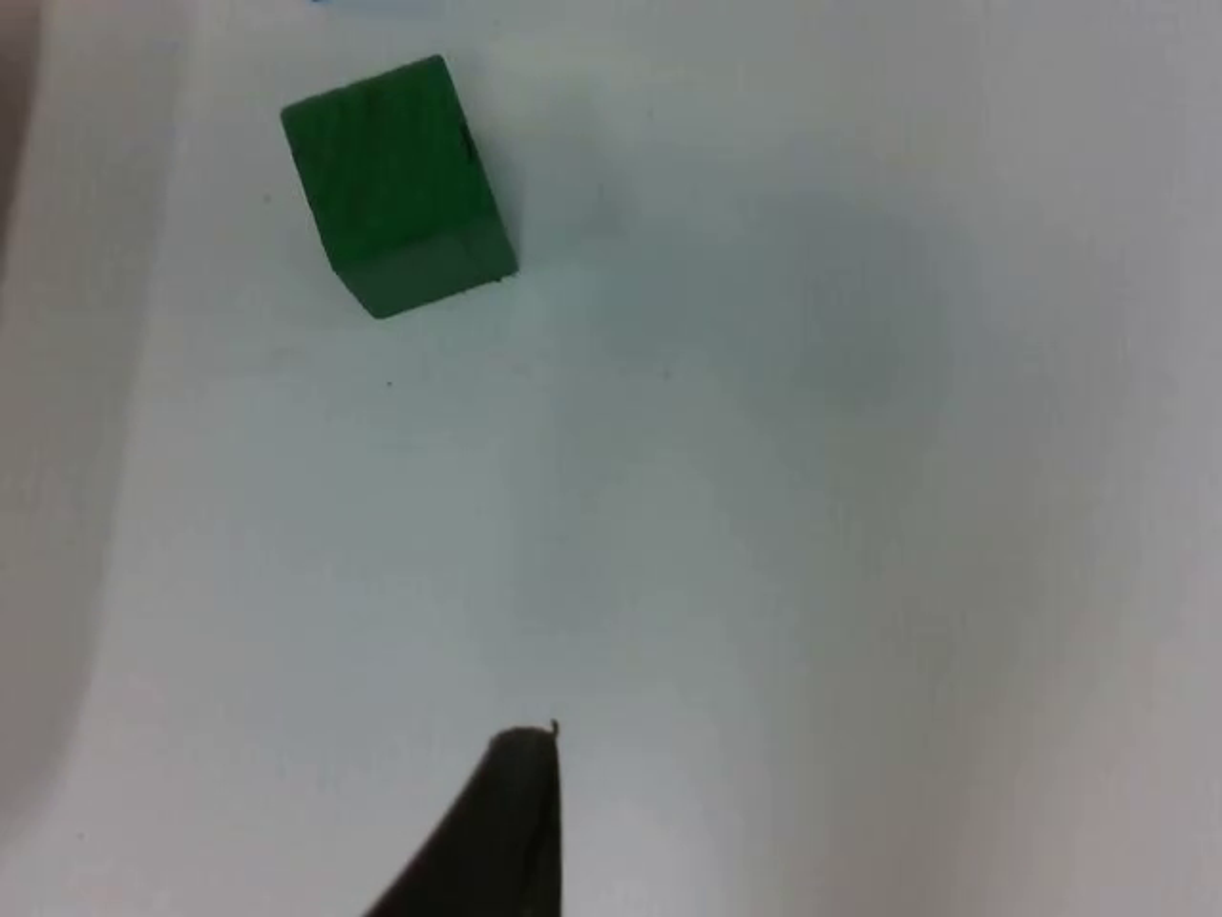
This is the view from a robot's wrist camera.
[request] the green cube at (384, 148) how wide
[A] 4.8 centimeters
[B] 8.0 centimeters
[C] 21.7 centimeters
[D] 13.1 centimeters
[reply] A
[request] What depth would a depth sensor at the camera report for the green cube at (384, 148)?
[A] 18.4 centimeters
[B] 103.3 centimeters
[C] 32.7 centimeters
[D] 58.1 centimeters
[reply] C
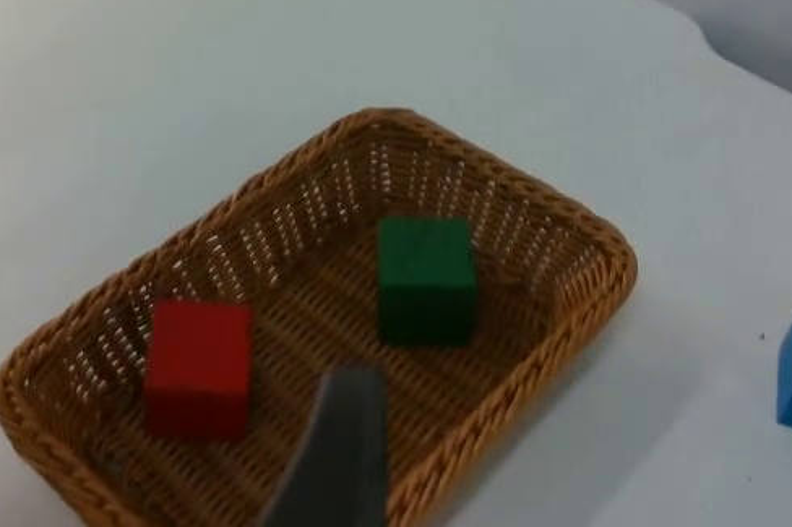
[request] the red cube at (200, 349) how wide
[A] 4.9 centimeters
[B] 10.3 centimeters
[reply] A
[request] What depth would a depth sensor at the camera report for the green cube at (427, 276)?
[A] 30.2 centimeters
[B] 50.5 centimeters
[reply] B
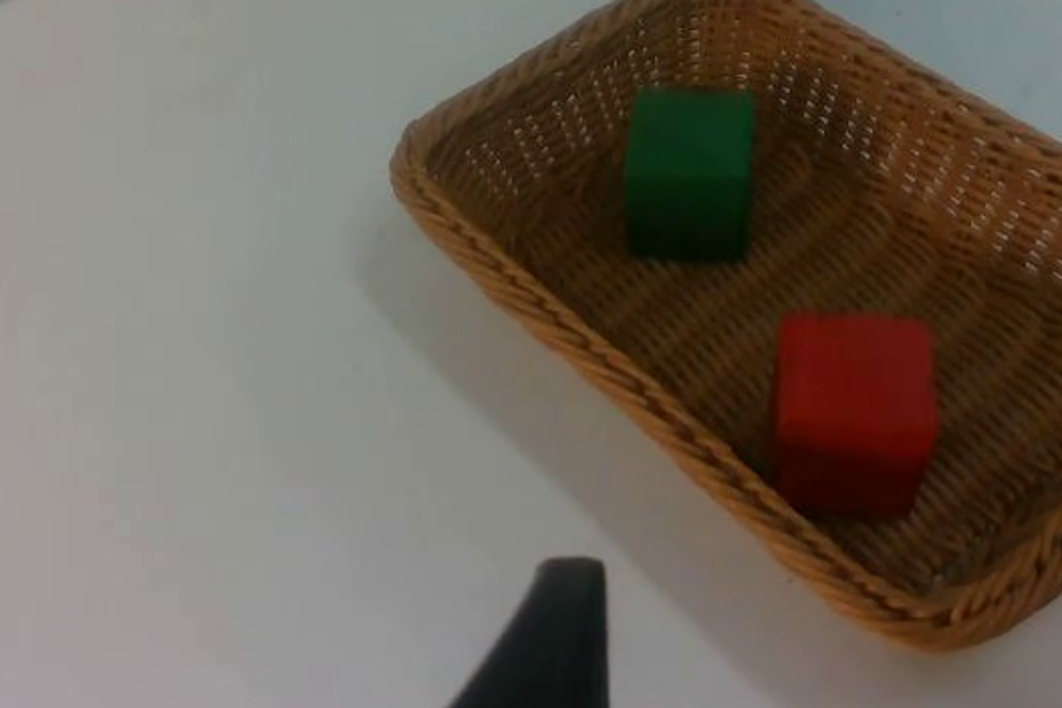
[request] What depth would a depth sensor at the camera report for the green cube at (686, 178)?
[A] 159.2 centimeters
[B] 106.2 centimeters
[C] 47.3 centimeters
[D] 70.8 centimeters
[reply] C
